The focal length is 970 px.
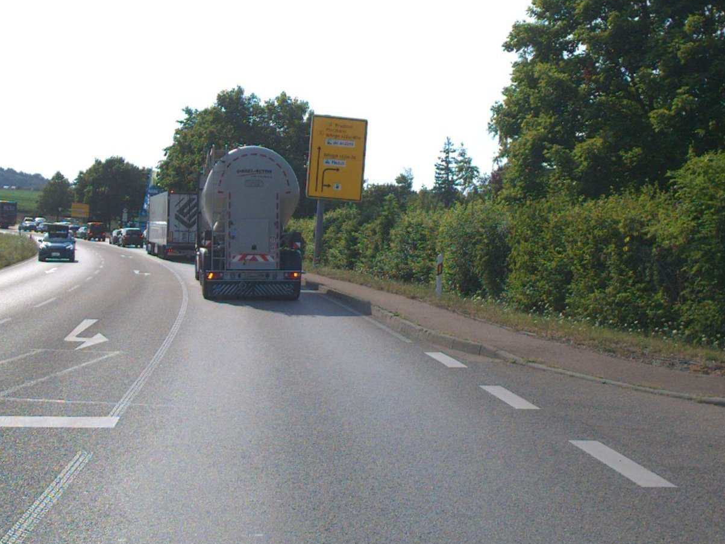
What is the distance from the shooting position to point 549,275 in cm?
1807

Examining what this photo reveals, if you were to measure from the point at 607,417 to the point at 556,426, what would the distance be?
0.80 m

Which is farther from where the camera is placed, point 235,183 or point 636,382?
point 235,183

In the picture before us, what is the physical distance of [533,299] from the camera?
61.9ft

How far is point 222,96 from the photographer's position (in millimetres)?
77270

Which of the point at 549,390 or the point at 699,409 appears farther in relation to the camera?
the point at 549,390

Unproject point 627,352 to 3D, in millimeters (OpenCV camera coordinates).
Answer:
(3510, 1017, 13146)

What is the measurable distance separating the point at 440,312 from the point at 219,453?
1288 cm

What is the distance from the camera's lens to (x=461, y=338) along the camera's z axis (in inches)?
572

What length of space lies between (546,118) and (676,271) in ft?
27.8

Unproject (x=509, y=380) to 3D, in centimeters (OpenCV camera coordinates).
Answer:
(170, 120, 1144)

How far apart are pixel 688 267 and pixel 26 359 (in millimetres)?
9259

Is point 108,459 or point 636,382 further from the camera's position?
point 636,382

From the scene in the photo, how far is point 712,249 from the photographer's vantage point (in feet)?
45.7

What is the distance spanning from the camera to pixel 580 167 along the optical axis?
21.0 m

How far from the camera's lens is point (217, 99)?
254 ft

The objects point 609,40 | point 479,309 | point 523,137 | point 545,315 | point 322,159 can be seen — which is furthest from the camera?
point 322,159

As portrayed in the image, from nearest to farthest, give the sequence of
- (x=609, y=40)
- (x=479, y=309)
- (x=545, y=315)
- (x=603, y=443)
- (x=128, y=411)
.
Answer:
(x=603, y=443)
(x=128, y=411)
(x=545, y=315)
(x=479, y=309)
(x=609, y=40)

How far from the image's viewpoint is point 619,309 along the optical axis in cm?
1559

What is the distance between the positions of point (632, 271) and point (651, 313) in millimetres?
980

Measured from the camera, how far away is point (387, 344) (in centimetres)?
1505

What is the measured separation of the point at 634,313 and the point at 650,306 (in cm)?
41

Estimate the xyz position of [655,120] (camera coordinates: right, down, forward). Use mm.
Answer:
(5764, -2853, 19424)
